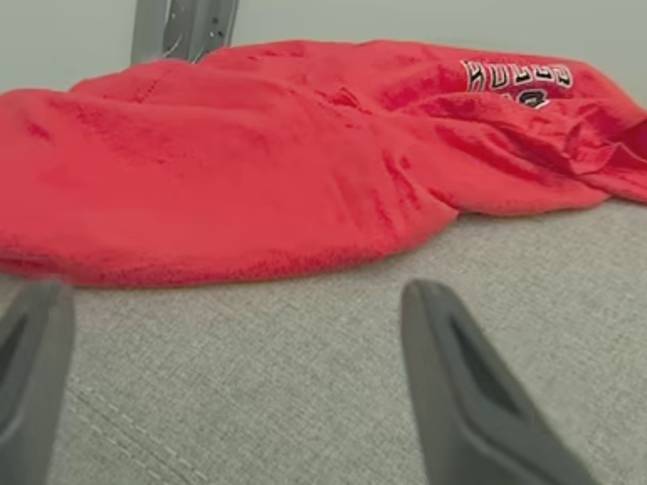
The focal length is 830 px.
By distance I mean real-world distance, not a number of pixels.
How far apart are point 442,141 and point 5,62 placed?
613mm

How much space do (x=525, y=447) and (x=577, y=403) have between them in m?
0.197

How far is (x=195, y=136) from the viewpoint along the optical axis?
31.1cm

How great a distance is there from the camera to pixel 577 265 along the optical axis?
32.9 centimetres

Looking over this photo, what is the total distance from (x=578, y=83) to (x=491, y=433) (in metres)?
0.362

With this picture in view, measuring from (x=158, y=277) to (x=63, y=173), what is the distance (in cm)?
5.5

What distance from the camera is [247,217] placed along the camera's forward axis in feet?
0.954

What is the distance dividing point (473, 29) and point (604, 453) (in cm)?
68.3

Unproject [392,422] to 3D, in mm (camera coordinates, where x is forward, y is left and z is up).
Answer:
(247, -21, -53)

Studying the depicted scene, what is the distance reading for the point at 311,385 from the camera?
0.253m

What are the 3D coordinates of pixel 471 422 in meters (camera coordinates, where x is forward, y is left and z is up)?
(0.087, -0.015, -0.019)

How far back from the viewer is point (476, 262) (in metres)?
0.316

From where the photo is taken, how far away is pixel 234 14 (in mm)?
1006

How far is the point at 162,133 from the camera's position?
0.310 m

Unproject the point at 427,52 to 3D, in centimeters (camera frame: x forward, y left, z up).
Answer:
(40.7, -5.0, 9.2)

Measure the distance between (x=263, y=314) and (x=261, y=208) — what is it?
0.140 ft

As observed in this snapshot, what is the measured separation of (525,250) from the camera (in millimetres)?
331

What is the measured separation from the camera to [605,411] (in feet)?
0.878
